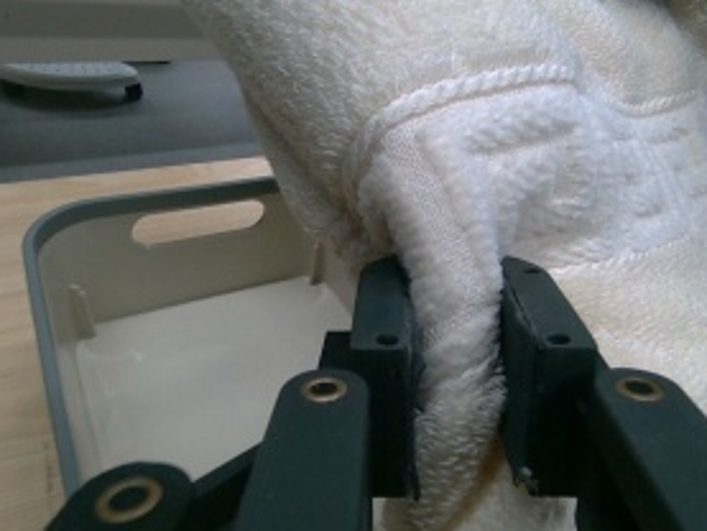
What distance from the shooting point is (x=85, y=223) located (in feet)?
1.06

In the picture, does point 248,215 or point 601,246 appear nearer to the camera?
point 601,246

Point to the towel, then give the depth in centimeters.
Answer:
(565, 157), 10.7 centimeters

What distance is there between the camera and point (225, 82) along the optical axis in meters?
2.07

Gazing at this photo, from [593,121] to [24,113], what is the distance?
1907mm

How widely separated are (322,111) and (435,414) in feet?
0.17

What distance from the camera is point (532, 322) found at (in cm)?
7.9

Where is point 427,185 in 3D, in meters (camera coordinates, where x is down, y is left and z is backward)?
(-0.013, -0.012, -0.090)

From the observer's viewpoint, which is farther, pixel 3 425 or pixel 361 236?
pixel 3 425

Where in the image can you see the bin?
(54, 310)

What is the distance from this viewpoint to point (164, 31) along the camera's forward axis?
136.3cm

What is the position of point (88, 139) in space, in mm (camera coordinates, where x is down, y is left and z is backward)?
(-359, 750, -1632)

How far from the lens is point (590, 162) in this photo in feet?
0.36

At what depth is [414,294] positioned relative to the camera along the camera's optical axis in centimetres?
9.1

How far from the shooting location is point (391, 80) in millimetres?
92

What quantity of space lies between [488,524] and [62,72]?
6.385 feet

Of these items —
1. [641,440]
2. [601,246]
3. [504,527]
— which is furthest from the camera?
[601,246]

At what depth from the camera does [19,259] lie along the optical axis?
405 millimetres

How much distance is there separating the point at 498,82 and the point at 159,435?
0.917ft
